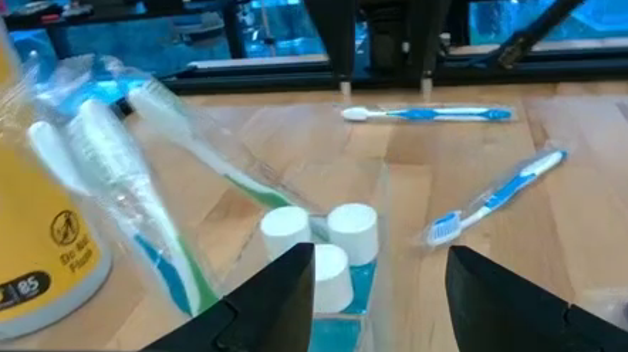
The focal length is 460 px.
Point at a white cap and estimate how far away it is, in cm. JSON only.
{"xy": [350, 220], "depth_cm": 20.7}
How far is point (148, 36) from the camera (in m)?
3.04
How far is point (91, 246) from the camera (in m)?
0.33
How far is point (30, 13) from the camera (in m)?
2.09
